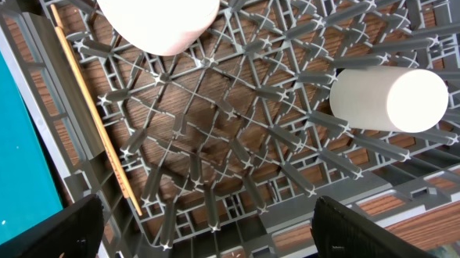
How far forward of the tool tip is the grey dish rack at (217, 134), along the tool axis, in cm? about 22.0 cm
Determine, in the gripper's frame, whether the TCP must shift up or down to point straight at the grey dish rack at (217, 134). down
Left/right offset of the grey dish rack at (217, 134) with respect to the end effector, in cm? right 1.2 cm
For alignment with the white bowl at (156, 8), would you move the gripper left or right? left
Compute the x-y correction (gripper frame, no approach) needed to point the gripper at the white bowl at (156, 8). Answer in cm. left 4.1 cm, up 6.5 cm
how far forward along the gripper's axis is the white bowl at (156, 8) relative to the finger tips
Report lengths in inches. about 5.7 in
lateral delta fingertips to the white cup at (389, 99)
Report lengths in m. right 0.161 m
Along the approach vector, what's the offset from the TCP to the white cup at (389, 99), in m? about 0.139 m
